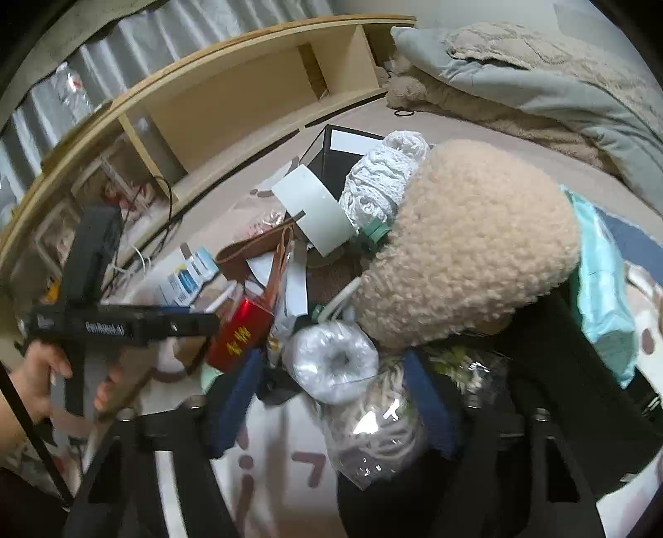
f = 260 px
Question: To bring the fleece hat to the wrapped roll, should the robot move it toward the left or the right side of the image?
Answer: left

Question: Does the wrapped roll need to move down or up in the image so that it reaches the fleece hat?
Answer: up

Question: Does the width of the wrapped roll fall short of 3 centimeters?
Answer: no

